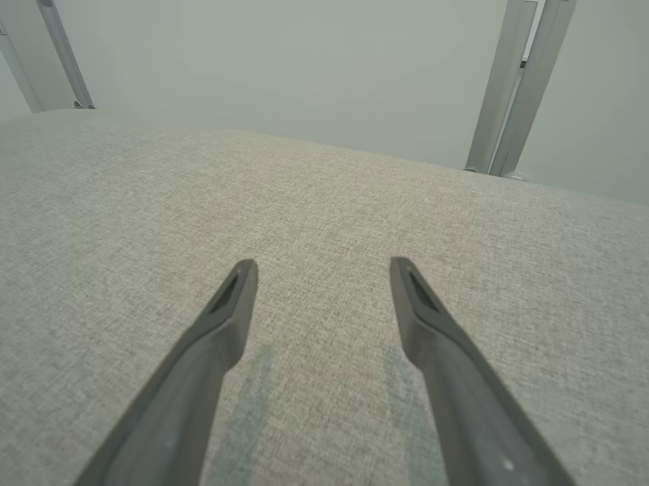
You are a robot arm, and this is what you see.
From the viewpoint of this photo, the point at <7, 319> is 14cm away.
From where the picture was taken, the point at <99, 223> is about 19cm away.
Measured from the camera, the closer of the point at <314, 254> and the point at <106, 352> is the point at <106, 352>.
